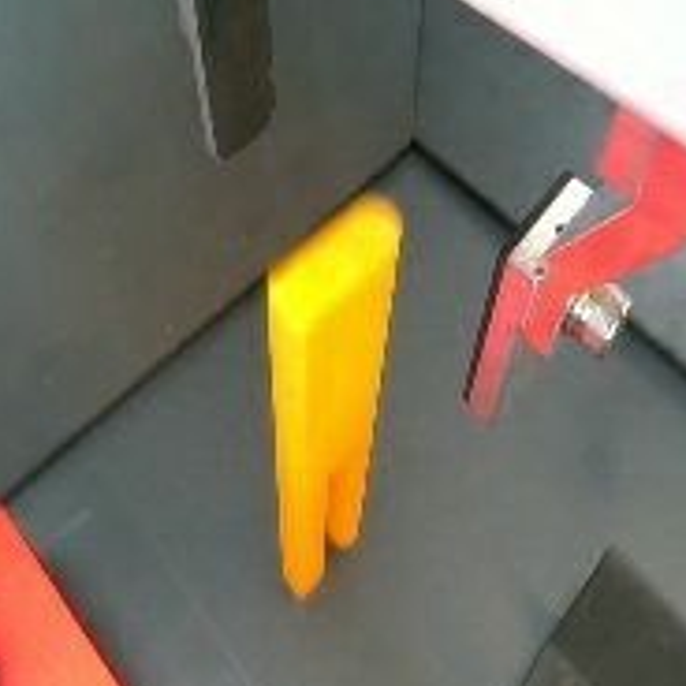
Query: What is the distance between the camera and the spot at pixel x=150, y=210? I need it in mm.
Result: 299
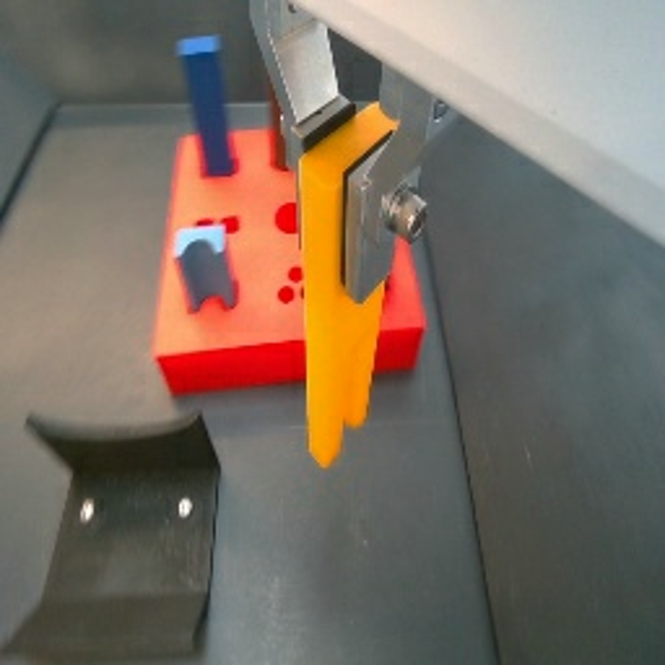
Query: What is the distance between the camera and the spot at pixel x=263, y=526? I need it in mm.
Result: 321
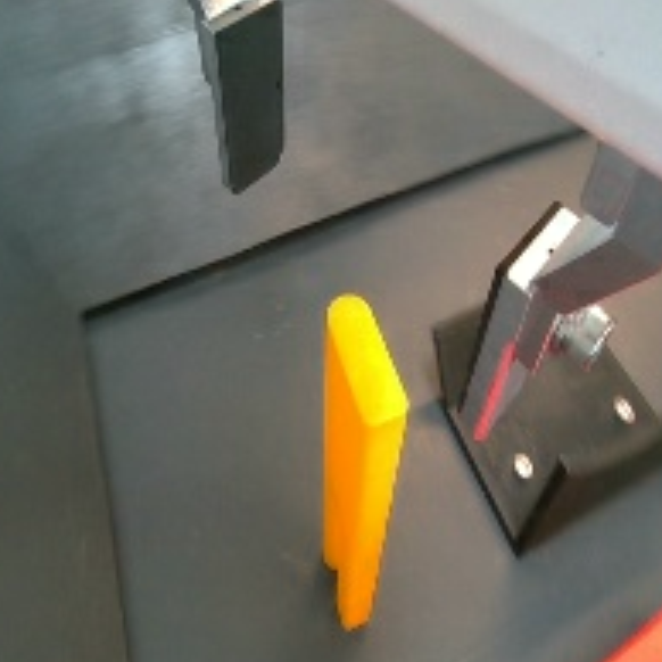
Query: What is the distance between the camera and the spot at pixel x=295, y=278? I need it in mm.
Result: 395
